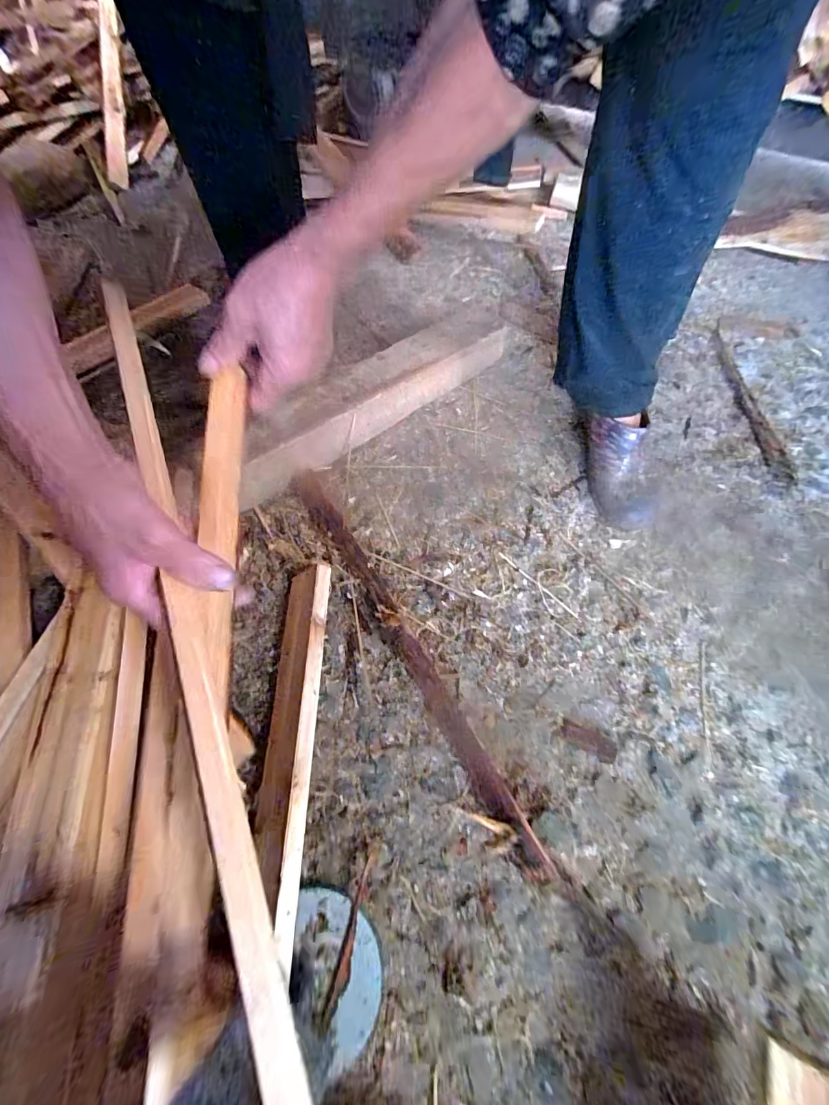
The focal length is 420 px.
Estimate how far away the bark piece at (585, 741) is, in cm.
40.9
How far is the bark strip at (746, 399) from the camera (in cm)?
61.4
